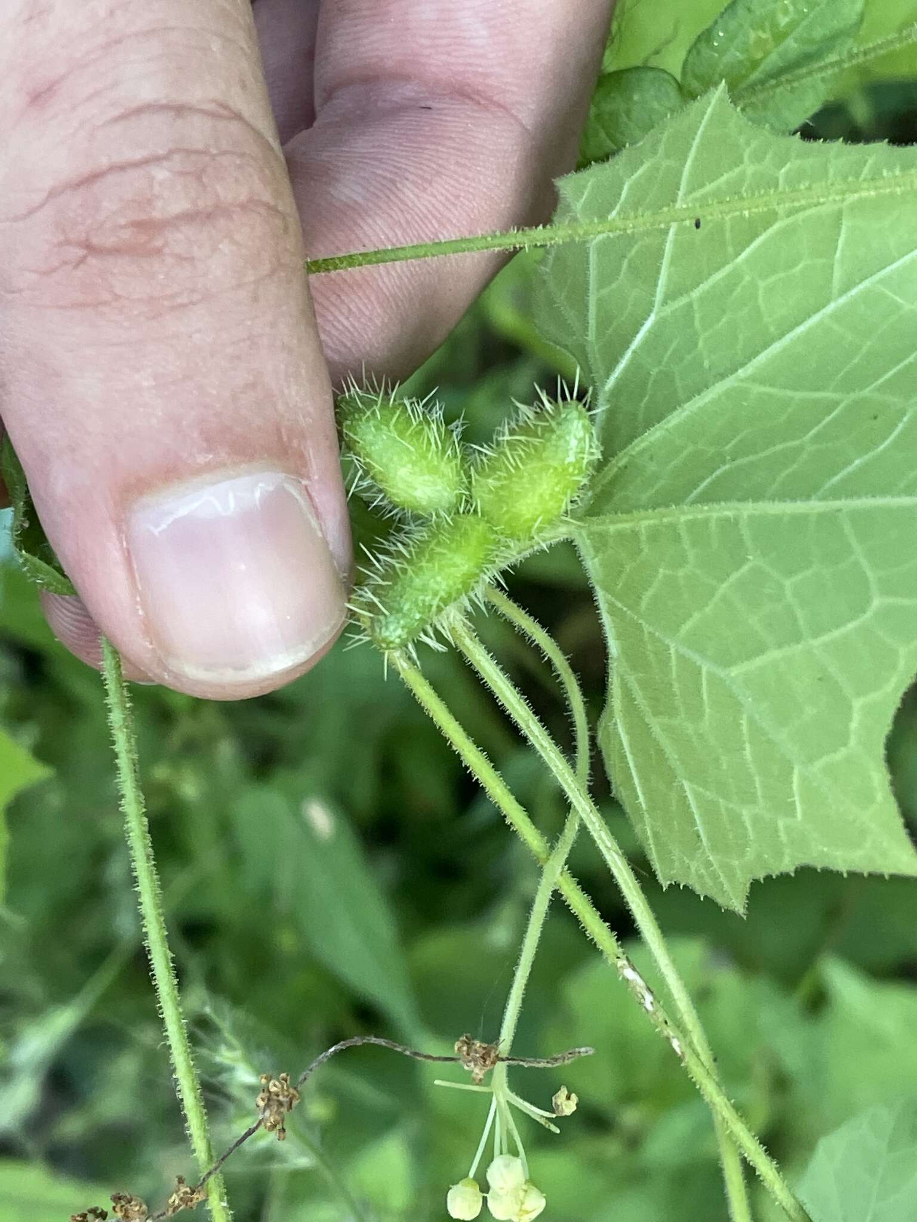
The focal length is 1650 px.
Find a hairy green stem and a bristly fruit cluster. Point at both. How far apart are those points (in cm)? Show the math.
Hairy green stem: pixel (568, 830), depth ≈ 11.8 cm
Bristly fruit cluster: pixel (455, 502), depth ≈ 12.0 cm
Gap across the image ≈ 2.5 cm
Depth gap = 12.0 - 11.8 = 0.2 cm
Total distance = sqrt(gap across the image^2 + depth gap^2) = sqrt(2.5^2 + 0.2^2) = 2.5 cm
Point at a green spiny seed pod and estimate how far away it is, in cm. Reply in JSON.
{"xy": [535, 469], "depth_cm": 11.5}
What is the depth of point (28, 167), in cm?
10.9
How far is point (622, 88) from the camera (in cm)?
13.0
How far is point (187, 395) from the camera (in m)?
0.110
